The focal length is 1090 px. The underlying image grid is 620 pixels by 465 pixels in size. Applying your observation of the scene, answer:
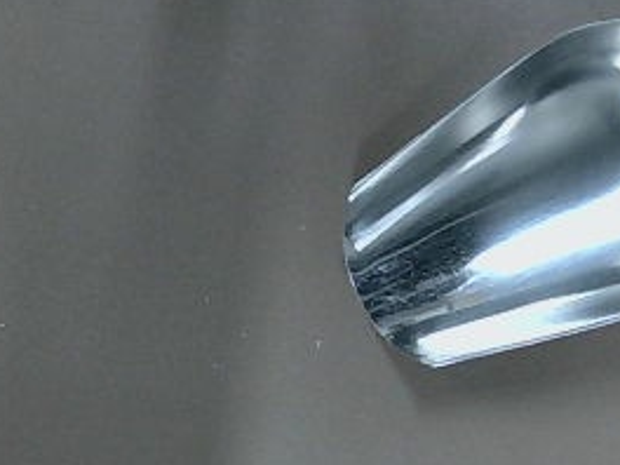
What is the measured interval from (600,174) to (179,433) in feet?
0.578

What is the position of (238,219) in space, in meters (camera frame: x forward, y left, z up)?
(0.404, 0.026, 0.005)

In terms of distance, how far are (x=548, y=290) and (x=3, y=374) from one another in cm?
19.9

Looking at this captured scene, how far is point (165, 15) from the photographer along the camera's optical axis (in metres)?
0.415

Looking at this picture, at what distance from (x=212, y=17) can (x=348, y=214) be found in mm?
92

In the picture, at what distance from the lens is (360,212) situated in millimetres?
386

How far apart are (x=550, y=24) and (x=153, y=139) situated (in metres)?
0.153

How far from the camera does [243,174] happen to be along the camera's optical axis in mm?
406

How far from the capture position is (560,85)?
14.68 inches

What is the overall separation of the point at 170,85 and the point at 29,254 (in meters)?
0.081

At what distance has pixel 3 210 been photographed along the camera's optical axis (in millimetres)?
409

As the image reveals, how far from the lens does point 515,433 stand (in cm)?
38.9

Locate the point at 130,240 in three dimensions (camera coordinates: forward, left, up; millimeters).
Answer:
(405, 66, -3)

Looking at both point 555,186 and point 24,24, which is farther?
point 24,24

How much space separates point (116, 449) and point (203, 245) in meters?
0.081

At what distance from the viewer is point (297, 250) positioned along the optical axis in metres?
0.401

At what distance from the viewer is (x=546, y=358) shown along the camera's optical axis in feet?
1.287

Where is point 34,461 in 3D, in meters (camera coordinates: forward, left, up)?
(0.396, 0.100, -0.083)

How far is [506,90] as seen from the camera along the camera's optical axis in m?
0.373

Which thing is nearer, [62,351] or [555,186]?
[555,186]

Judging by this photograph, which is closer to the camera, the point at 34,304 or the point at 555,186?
the point at 555,186
